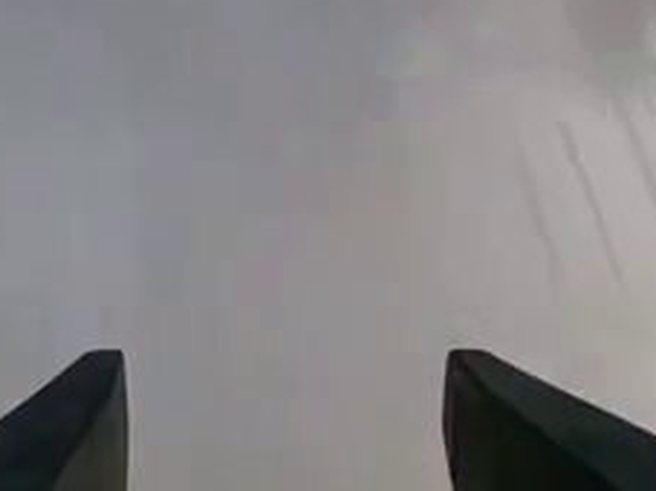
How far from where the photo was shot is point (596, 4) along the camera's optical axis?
330 millimetres

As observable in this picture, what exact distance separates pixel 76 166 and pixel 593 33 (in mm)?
187

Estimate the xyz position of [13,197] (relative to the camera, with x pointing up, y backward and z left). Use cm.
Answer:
(1.1, -20.8, 7.2)

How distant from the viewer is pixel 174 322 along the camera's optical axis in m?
0.212

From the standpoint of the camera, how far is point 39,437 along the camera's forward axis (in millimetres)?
78

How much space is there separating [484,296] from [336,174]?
50 millimetres

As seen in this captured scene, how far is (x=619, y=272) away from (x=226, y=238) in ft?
0.387

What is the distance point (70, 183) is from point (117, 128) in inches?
0.80

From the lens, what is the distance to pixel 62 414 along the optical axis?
8.3 cm

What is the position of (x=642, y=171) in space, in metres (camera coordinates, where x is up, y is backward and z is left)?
(0.023, -0.301, -0.095)

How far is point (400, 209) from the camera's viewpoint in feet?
0.836

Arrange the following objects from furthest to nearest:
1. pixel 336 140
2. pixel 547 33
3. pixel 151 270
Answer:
pixel 547 33 > pixel 336 140 > pixel 151 270

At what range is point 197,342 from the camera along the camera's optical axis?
21.3 cm

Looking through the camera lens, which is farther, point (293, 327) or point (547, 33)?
point (547, 33)

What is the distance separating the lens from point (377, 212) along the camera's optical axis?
25.1 centimetres

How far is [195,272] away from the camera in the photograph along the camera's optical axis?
0.722 feet

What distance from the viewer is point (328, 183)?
0.248 meters

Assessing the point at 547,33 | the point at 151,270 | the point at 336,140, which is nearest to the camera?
the point at 151,270

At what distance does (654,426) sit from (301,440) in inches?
3.99

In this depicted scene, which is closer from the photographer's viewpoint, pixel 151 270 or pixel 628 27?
pixel 151 270

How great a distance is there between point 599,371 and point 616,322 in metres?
0.018

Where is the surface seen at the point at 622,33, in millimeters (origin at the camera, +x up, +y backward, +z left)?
(71, -329, -97)
